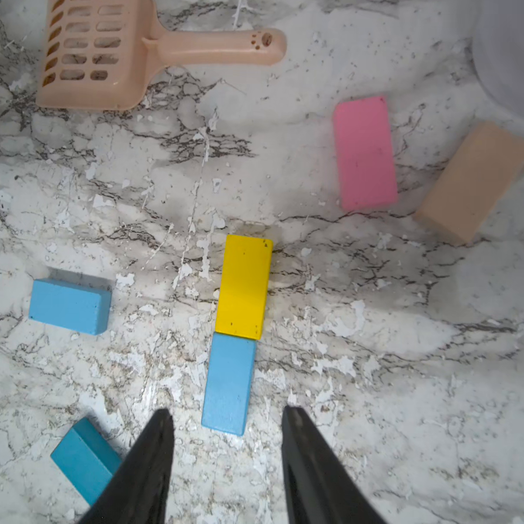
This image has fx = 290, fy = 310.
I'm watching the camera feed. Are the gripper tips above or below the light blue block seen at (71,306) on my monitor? below
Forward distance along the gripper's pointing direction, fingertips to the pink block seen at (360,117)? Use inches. approx. 5.3 in
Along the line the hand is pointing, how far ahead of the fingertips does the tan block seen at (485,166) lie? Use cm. approx. 11.0 cm
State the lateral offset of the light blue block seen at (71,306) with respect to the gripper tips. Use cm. 11.0 cm left
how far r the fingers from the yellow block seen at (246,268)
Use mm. approx. 106 mm
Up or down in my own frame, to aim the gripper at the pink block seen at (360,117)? up
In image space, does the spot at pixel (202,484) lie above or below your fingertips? below
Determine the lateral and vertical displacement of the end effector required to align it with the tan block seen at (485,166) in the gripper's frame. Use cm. 14.9 cm right, 5.8 cm up
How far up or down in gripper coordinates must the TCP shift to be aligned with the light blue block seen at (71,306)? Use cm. 3.6 cm down
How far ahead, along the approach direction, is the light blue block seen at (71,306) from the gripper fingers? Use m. approx. 0.114 m
